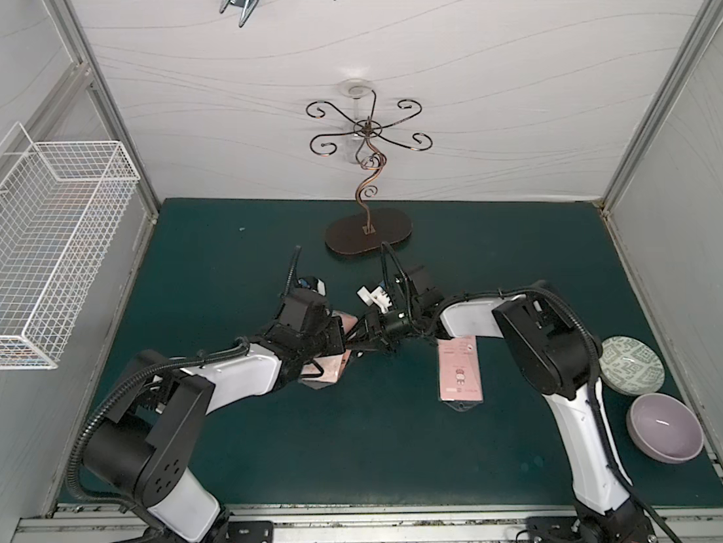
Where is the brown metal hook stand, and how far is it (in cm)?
(378, 231), 116.8 cm
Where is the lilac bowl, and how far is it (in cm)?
(653, 424), 85.7 cm
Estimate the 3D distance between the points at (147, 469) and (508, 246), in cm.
93.1
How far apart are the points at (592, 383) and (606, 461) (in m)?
0.127
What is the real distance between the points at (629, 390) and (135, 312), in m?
1.009
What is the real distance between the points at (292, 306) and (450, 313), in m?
0.256
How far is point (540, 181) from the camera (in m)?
1.226
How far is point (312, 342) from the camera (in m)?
0.795
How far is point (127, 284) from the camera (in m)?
1.146
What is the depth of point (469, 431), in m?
0.894
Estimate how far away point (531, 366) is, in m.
0.603
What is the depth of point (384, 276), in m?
0.983
